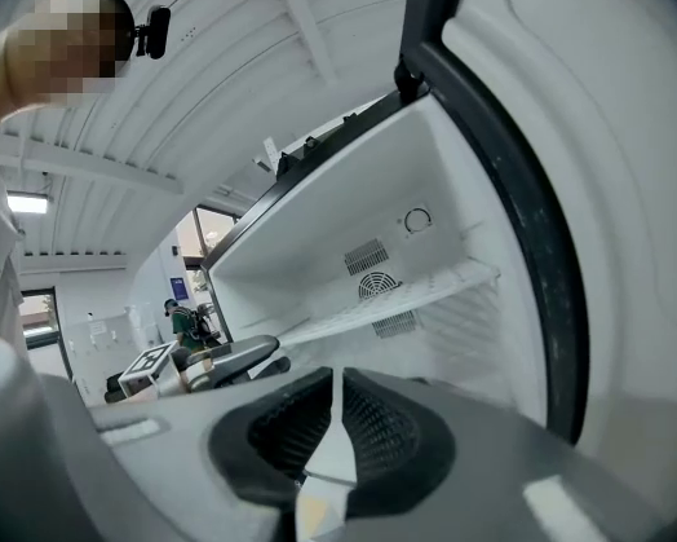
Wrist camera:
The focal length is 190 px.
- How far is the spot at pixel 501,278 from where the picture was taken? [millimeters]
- 152 mm
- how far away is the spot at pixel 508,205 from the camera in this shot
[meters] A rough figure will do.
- 0.09 m
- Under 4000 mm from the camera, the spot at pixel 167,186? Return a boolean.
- true
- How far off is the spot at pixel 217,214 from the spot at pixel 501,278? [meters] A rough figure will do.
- 5.86 m
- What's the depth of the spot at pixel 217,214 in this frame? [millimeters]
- 4655 mm
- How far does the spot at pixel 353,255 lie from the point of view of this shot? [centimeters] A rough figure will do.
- 40 cm
